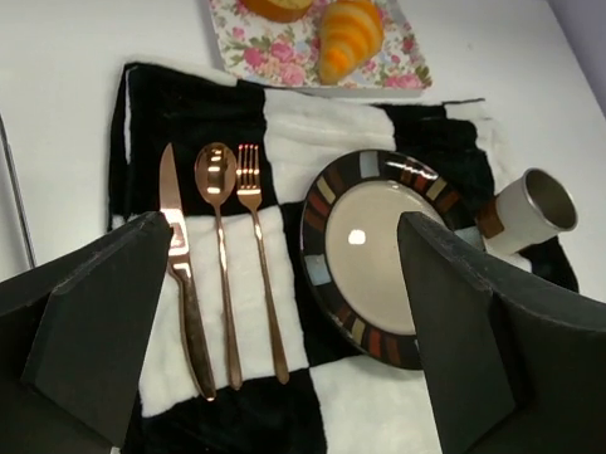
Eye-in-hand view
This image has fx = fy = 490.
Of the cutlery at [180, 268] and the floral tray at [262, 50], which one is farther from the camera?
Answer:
It would be the floral tray.
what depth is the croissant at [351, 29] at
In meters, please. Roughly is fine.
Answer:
Depth: 0.59 m.
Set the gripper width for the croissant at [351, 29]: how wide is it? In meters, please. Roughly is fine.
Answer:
About 0.08 m across.
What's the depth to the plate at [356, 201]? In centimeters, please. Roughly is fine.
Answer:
Close to 51 cm.
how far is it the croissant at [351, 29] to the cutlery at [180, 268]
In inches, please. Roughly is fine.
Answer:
I'd say 14 in.
